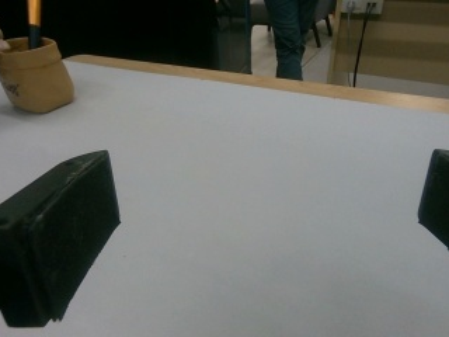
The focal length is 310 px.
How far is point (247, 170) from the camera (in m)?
0.278
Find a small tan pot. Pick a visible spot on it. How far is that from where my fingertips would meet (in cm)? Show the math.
Where the fingertips would meet: at (270, 186), depth ≈ 11.2 cm
Small tan pot: at (35, 79), depth ≈ 36.8 cm
Forward = object depth - fingertip depth = 36.8 - 11.2 = 25.6 cm
Right of the fingertips ≈ -26.5 cm
Down from the fingertips ≈ -11.5 cm
Total distance = √(forward² + right² + down²) = √(25.6² + (-26.5)² + (-11.5)²) = 38.6 cm
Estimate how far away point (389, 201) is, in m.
0.237
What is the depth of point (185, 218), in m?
0.232
